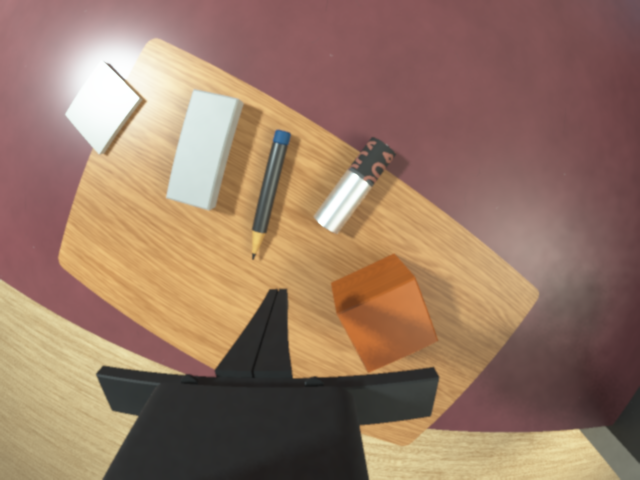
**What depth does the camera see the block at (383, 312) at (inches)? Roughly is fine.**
8 in

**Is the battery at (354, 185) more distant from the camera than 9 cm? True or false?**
True

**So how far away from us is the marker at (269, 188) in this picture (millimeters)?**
216 mm

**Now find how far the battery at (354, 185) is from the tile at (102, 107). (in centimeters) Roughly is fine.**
21 cm

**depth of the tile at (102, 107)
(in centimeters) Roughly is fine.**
20 cm

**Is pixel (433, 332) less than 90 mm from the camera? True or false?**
False

